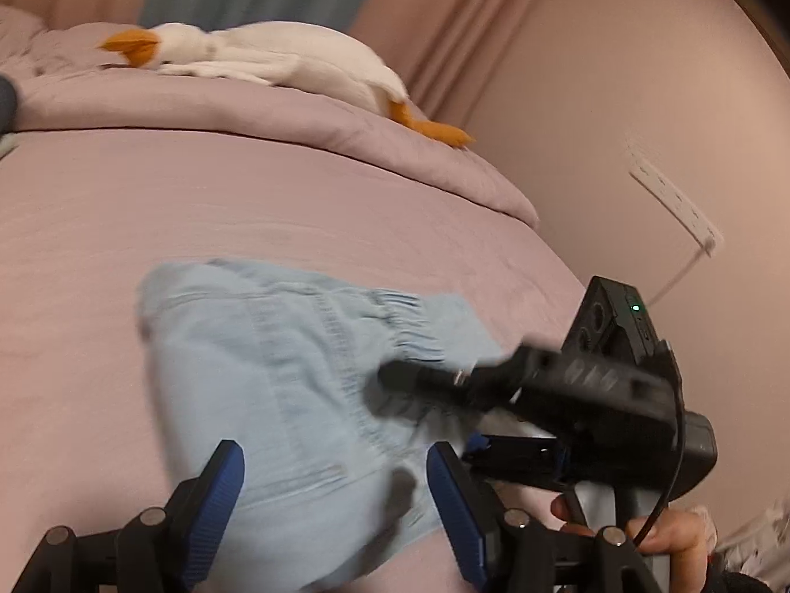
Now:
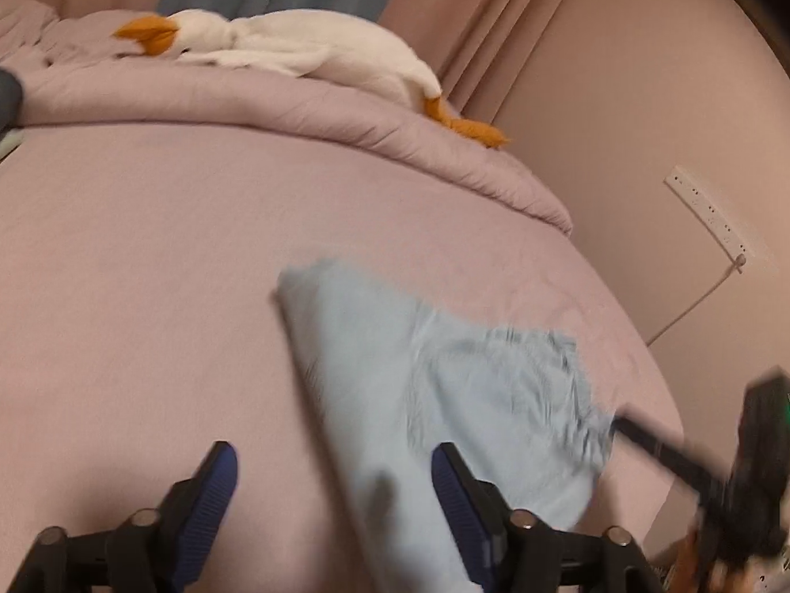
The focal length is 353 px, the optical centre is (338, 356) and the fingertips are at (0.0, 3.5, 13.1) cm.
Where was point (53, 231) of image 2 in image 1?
[53, 219]
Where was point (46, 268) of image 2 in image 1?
[47, 248]
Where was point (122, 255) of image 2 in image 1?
[115, 237]
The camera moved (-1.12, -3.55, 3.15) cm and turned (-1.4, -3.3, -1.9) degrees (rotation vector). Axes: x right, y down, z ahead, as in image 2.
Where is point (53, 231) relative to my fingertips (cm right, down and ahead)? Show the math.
In image 1: (53, 219)
Lens distortion: too large to triangulate
Depth ≈ 19.4 cm
Right of the camera ≈ -22.1 cm
Down from the camera ≈ -9.7 cm
From the fingertips = (right, down, depth) - fingertips = (-22.1, -9.7, 19.4) - (0.0, 3.5, 13.1) = (-22.1, -13.2, 6.3) cm
Would closing now pinch that exact spot? no
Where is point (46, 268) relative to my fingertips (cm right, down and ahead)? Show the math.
In image 1: (47, 248)
Lens distortion: too large to triangulate
Depth ≈ 17.5 cm
Right of the camera ≈ -20.2 cm
Down from the camera ≈ -6.1 cm
From the fingertips = (right, down, depth) - fingertips = (-20.2, -6.1, 17.5) - (0.0, 3.5, 13.1) = (-20.2, -9.6, 4.4) cm
Would closing now pinch that exact spot? no
